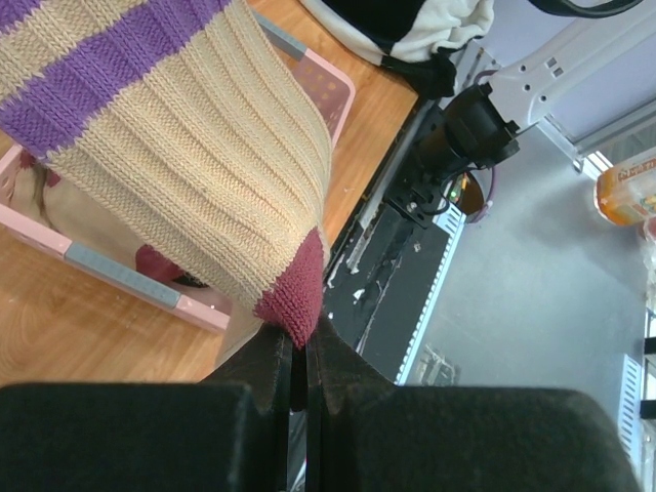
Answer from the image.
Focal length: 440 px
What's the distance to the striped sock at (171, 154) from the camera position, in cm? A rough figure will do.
10 cm
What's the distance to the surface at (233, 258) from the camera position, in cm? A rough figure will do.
10 cm
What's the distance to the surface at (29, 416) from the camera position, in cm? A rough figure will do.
3 cm
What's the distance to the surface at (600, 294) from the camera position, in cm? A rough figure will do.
71 cm
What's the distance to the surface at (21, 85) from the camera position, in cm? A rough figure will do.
8 cm
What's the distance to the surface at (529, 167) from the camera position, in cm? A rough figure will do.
73 cm
